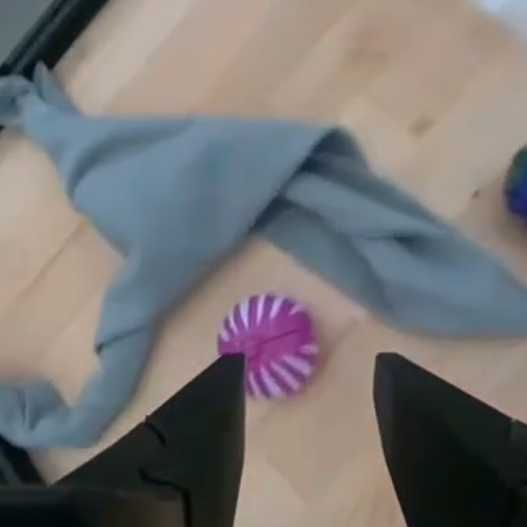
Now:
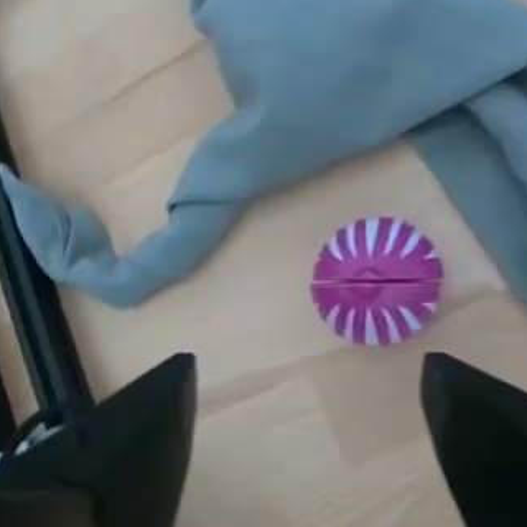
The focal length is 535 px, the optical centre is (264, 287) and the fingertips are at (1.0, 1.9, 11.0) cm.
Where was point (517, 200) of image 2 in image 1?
[346, 248]
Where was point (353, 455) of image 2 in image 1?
[311, 497]
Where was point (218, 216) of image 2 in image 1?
[138, 342]
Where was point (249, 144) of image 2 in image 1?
[139, 279]
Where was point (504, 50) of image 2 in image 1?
[288, 152]
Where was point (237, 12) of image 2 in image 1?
[98, 192]
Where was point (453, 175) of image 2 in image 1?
[298, 246]
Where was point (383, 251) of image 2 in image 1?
[256, 321]
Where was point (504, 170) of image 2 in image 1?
[329, 231]
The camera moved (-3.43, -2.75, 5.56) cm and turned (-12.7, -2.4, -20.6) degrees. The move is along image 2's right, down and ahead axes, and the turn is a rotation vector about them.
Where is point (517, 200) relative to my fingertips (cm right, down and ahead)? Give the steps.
Same point in image 1: (346, 248)
Lens distortion: small
Corrected for the turn = (346, 248) rotated by (12.7, 2.4, 20.6) degrees = (403, 164)
Shift in x = 403 - 517 = -114 px
Pixels from centre = 403 - 264 = 139 px
Depth = (focal length × move right - pixels from centre × move ahead) / shift = (535 × (-3.43) - 139 × 5.56) / (-114) = (-1835.05 - 772.84) / (-114) = -2607.89 / (-114) = 22.9 cm
Right of the camera = (x - centre x) × depth / focal length = (517 - 264) × 22.9 / 535 = 10.8 cm
Down from the camera = (y - centre y) × depth / focal length = (200 - 287) × 22.9 / 535 = -3.7 cm
Offset = (right, down, depth) - fingertips = (10.8, -3.7, 22.9) - (1.0, 1.9, 11.0) = (9.8, -5.6, 11.9) cm
Is that point where the fingertips would close? no
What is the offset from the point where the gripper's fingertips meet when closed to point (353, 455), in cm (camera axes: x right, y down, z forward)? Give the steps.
Same point in image 1: (311, 497)
Lens distortion: small
Corrected for the turn = (311, 497) rotated by (12.7, 2.4, 20.6) degrees = (278, 378)
Shift in y = 378 - 455 = -77 px
Pixels from centre = 378 - 287 = 91 px
Depth = (focal length × move down - pixels from centre × move ahead) / shift = (535 × (-2.75) - 91 × 5.56) / (-77) = (-1471.25 - 505.96) / (-77) = -1977.21 / (-77) = 25.7 cm
Right of the camera = (x - centre x) × depth / focal length = (353 - 264) × 25.7 / 535 = 4.3 cm
Down from the camera = (y - centre y) × depth / focal length = (455 - 287) × 25.7 / 535 = 8.1 cm
Offset = (right, down, depth) - fingertips = (4.3, 8.1, 25.7) - (1.0, 1.9, 11.0) = (3.3, 6.2, 14.7) cm
Is that point where the fingertips would close? no
